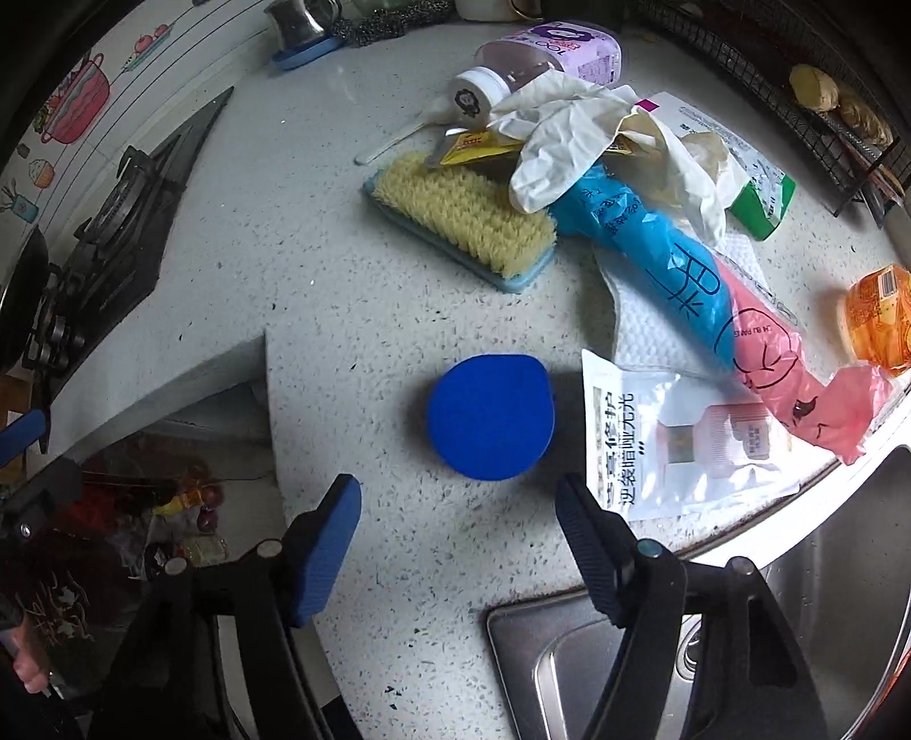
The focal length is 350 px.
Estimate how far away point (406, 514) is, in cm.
14.2
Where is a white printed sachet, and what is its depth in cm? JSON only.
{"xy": [678, 439], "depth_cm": 13.0}
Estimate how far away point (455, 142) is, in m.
0.15
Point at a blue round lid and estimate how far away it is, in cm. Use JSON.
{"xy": [491, 417], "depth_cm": 11.5}
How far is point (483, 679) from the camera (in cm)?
11.9
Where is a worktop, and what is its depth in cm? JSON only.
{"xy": [353, 296], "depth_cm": 16.8}
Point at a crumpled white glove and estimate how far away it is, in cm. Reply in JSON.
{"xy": [575, 137], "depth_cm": 11.4}
